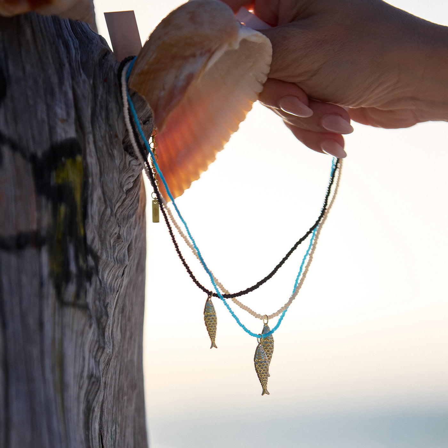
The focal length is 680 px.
Q: I need the width of the paper tag at column 123, row 33. (in cm)
A: 1.2 cm
Q: What gripper opening do I need for the gold fish charm at column 261, row 366 (cm)?
A: 0.7 cm
Q: How far is the gold fish charm at column 261, row 366 located from the paper tag at column 123, row 33 (cm)?
A: 16.8 cm
Q: What would a ruler say the gold fish charm at column 261, row 366 is, lengthwise (cm)?
A: 2.7 cm
